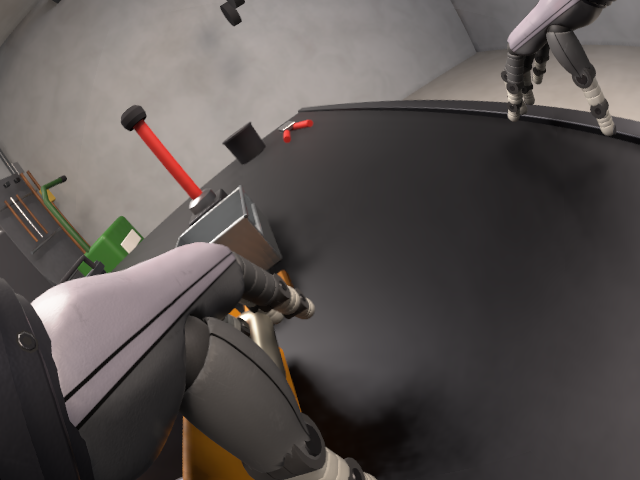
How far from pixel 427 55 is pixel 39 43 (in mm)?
5150

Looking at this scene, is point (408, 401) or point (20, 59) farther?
point (20, 59)

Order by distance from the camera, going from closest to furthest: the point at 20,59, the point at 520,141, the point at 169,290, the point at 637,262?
the point at 169,290 → the point at 637,262 → the point at 520,141 → the point at 20,59

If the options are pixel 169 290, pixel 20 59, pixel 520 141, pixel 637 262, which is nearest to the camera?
pixel 169 290

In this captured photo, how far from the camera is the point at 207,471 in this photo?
9.6 centimetres

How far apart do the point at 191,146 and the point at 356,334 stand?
3.615 m

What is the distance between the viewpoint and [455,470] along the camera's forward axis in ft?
0.430

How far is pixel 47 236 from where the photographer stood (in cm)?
265.8

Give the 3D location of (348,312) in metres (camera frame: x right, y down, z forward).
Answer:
(0.026, 0.067, 0.284)

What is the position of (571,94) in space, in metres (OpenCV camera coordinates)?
(1.956, -1.132, 1.683)

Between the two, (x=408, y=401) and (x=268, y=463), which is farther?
(x=408, y=401)

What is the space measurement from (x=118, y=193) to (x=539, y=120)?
158.72 inches

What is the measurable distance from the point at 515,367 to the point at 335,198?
37.3 cm

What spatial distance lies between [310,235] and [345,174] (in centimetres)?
15.6

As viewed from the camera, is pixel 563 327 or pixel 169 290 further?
pixel 563 327

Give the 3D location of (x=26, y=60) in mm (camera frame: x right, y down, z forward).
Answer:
(-3647, -2230, 2164)

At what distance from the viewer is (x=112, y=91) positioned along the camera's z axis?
2.770 m

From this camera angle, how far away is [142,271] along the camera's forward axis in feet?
0.236

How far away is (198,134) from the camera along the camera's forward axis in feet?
10.795

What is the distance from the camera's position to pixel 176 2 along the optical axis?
8.472ft

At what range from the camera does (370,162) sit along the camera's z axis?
0.516 m

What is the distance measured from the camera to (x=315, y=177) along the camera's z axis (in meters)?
0.616

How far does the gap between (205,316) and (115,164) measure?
397.2 centimetres
